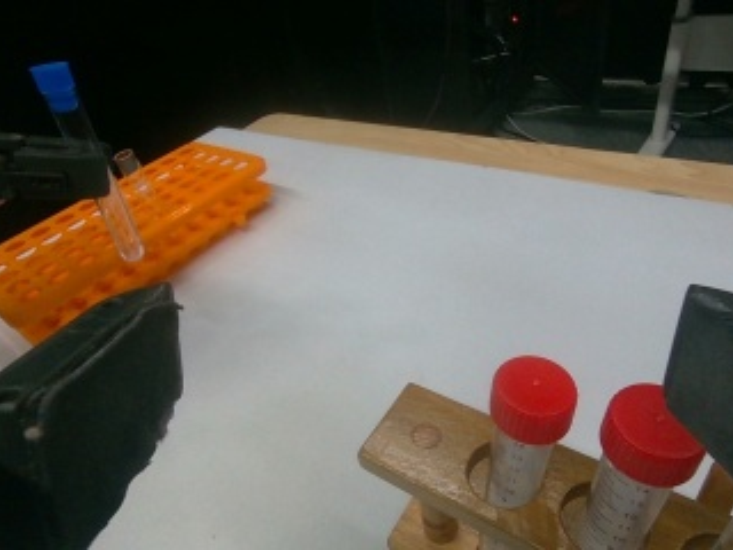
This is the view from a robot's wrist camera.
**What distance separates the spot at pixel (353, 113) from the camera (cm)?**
around 172.0 centimetres

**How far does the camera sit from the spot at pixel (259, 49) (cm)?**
around 157.0 centimetres

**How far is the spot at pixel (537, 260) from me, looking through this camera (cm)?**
around 35.6 centimetres

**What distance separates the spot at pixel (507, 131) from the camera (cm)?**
around 184.9 centimetres

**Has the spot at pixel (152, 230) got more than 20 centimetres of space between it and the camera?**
yes

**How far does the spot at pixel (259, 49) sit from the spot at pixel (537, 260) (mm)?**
around 1477 millimetres

